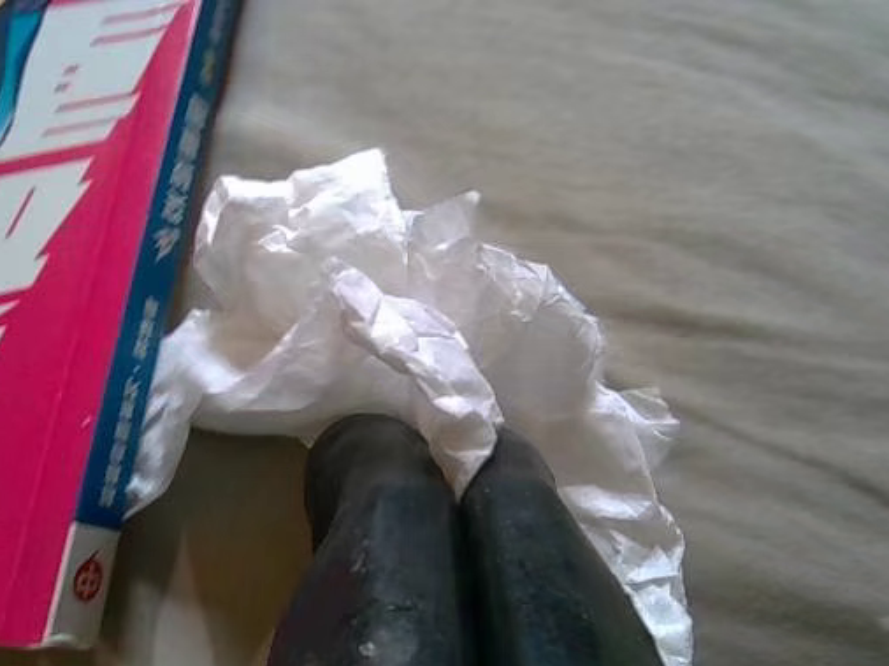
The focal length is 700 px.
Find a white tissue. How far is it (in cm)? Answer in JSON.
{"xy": [338, 306], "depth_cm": 10.2}
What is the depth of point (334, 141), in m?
0.116
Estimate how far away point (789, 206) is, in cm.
12.9
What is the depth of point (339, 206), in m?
0.114
